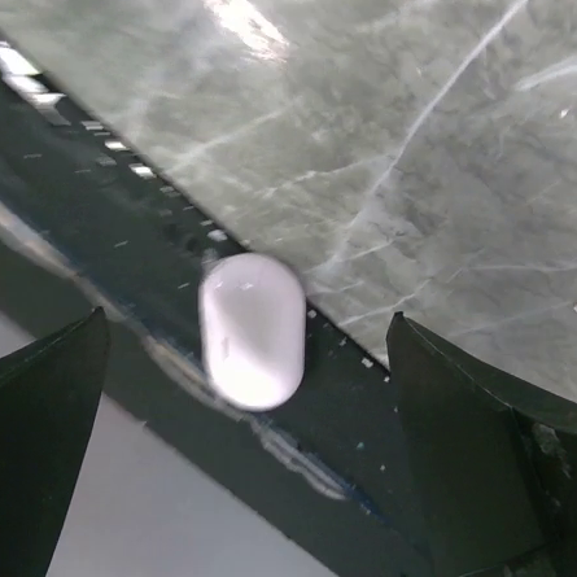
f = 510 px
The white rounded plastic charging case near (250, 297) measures 40 mm across.
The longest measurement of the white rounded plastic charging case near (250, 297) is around 64 mm.
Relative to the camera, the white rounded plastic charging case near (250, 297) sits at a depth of 192 mm.
